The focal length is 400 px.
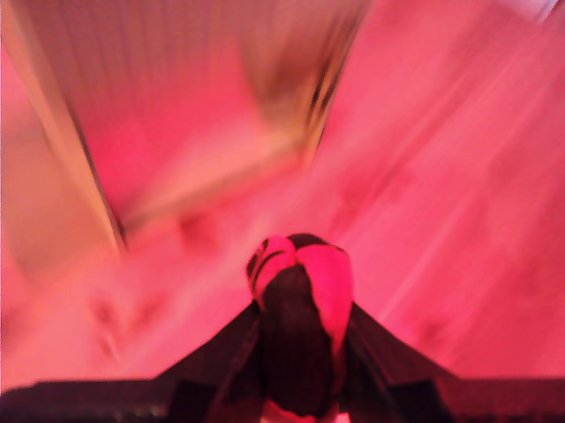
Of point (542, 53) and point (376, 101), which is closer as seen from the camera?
point (376, 101)

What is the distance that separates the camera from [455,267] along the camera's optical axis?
0.290m

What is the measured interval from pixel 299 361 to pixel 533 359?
238 mm

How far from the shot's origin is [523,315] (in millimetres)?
276

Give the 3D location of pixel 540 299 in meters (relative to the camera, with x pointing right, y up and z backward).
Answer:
(0.181, -0.060, -0.284)

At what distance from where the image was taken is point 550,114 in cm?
39.8

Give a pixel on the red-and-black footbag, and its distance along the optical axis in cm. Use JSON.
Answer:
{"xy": [300, 308], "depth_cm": 9.1}

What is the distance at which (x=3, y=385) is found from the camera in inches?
8.52

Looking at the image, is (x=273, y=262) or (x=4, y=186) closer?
(x=273, y=262)

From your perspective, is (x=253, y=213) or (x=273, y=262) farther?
(x=253, y=213)

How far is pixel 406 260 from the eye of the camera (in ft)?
0.944

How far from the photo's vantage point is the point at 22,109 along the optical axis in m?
0.315

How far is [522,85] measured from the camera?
1.367 ft

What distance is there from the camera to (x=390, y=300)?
0.269 meters

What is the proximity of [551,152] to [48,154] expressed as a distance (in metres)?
0.426

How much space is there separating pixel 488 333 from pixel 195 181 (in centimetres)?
22.5

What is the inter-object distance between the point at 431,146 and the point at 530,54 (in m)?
0.217

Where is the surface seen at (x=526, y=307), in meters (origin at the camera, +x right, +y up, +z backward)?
(0.169, -0.065, -0.280)
